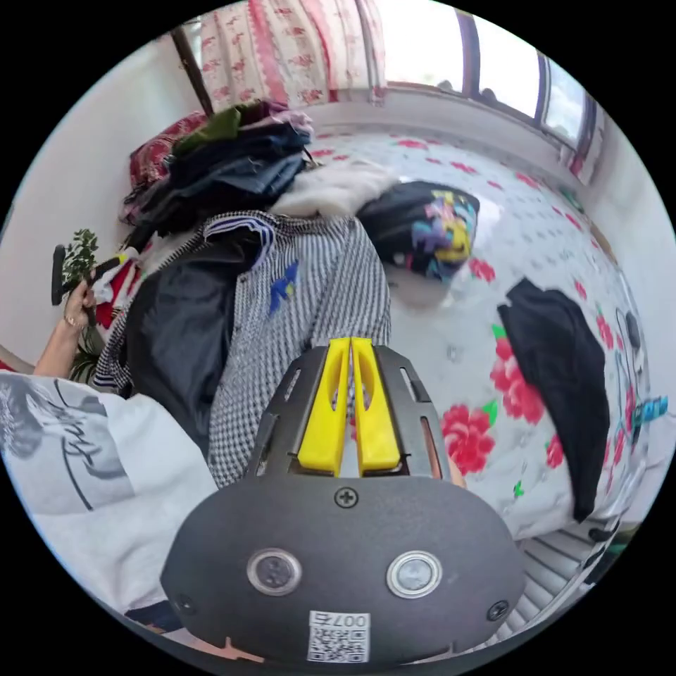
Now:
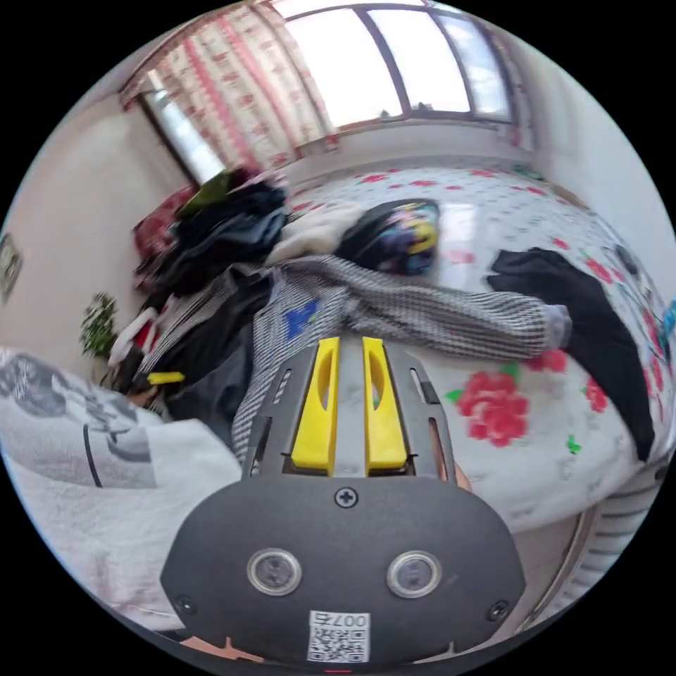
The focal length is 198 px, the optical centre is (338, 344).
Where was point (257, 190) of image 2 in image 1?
[274, 132]
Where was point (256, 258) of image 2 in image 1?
[257, 208]
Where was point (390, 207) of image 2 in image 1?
[426, 189]
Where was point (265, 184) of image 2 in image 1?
[286, 125]
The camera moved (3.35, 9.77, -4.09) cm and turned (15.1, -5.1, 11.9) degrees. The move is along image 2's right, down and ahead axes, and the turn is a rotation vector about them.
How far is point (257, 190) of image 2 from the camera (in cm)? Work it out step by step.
Match in image 1: (274, 132)
Lens distortion: too large to triangulate
Estimated depth ≈ 54.6 cm
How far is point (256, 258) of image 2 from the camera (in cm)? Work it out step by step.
Match in image 1: (257, 208)
Lens distortion: too large to triangulate
Estimated depth ≈ 71.6 cm
